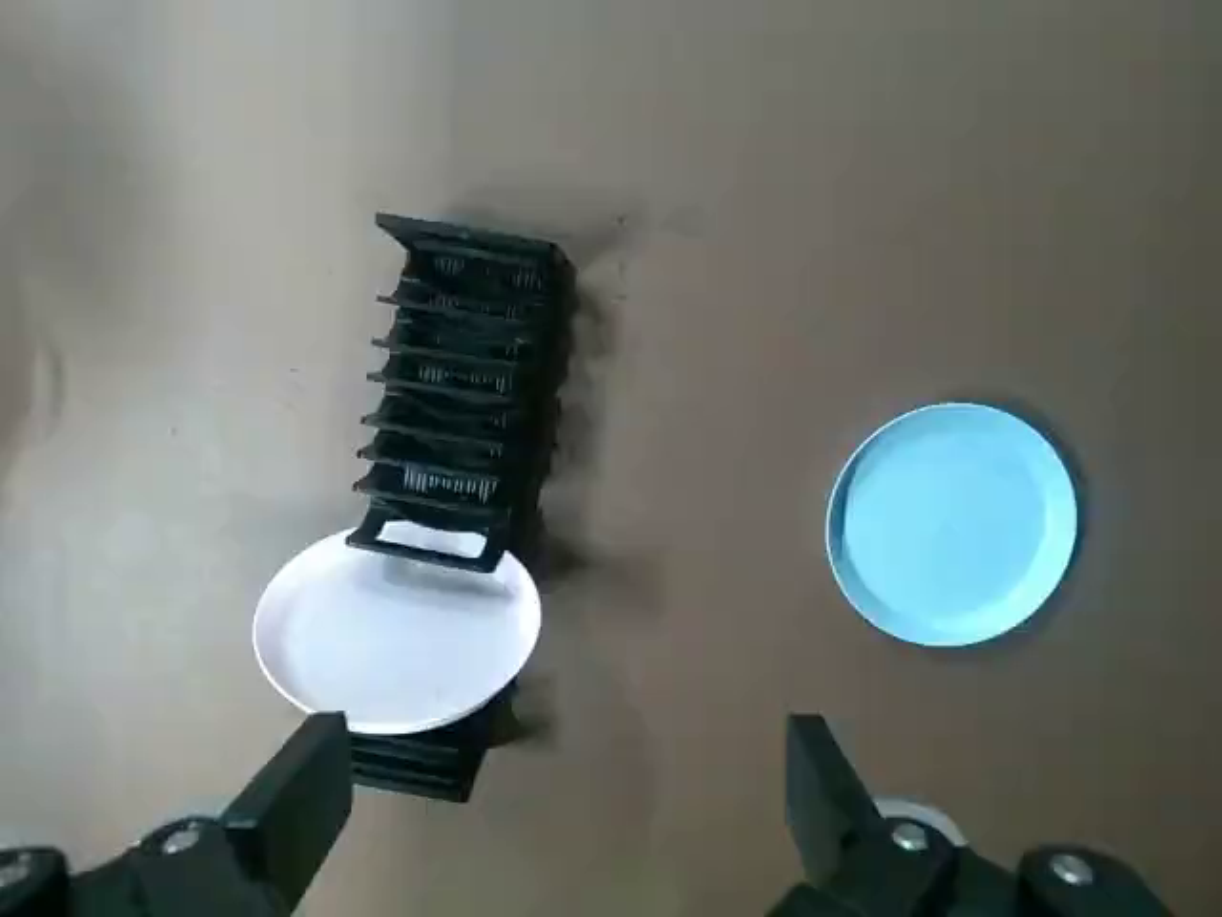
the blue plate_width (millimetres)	183
